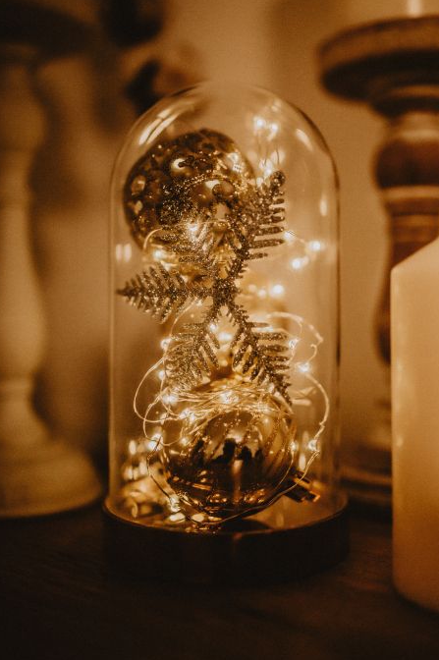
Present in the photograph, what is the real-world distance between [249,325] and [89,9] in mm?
428

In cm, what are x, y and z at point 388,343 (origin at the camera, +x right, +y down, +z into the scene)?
(16, 1, 61)

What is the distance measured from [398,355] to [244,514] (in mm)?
154

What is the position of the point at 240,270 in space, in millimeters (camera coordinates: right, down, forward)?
(14, -41, 449)

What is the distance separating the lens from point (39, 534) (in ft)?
1.83

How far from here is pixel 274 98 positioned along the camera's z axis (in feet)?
1.93

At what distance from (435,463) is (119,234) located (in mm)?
357

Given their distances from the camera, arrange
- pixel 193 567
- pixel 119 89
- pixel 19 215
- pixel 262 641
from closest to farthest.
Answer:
pixel 262 641
pixel 193 567
pixel 19 215
pixel 119 89

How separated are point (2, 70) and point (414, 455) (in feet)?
1.78

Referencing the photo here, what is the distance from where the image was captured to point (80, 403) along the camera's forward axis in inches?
30.6

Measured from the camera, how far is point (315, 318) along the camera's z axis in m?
0.62

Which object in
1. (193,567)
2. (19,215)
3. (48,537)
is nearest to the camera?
(193,567)

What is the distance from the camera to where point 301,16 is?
72 cm

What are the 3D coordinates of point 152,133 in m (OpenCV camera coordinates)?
(-0.06, -0.17, 0.57)

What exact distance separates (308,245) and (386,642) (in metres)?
0.34

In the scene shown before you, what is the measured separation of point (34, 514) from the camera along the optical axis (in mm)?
606

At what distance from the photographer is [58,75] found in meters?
0.78

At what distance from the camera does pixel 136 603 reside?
413 mm

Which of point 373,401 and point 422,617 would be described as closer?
point 422,617

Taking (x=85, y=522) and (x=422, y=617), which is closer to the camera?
(x=422, y=617)

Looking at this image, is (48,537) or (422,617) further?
(48,537)

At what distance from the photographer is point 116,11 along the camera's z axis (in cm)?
79

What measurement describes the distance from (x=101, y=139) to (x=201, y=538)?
53 centimetres
